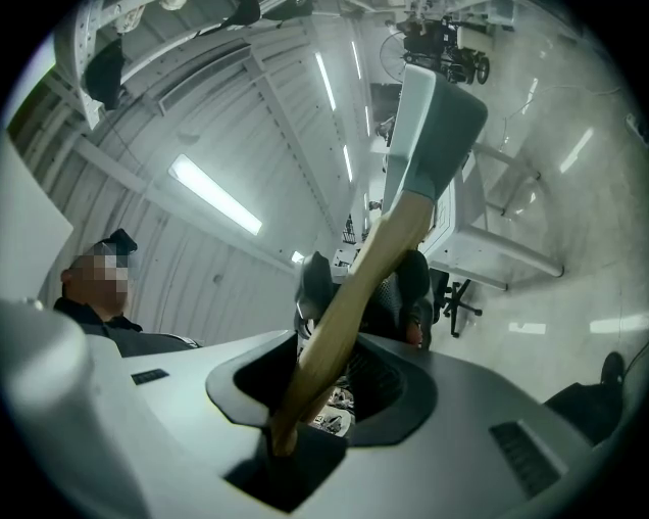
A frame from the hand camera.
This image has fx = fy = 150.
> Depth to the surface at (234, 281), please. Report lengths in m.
2.18
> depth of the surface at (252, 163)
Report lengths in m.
1.75
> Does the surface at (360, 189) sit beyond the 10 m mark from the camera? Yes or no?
no
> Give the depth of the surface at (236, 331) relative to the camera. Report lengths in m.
2.51
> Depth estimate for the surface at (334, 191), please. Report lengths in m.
3.94
